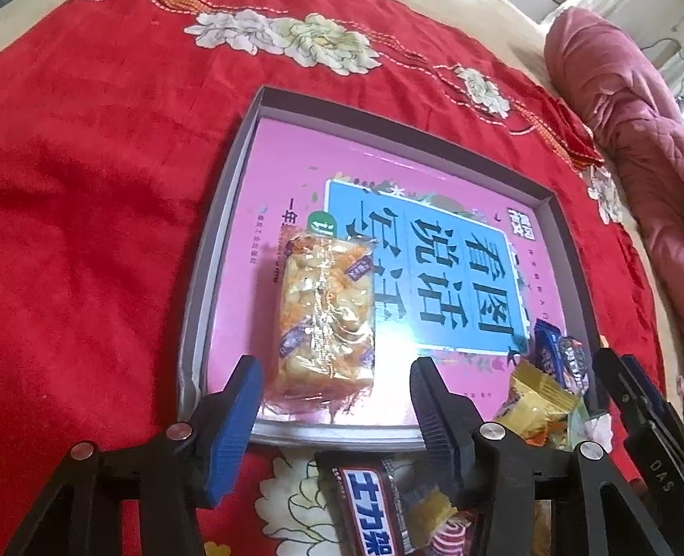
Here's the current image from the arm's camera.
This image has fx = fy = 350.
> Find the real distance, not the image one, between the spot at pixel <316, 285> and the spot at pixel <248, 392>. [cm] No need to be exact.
7
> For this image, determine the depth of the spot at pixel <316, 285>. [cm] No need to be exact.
16
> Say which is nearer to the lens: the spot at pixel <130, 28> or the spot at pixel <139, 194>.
spot at pixel <139, 194>
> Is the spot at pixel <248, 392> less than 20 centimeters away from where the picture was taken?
yes
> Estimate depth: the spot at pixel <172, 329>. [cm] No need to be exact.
16
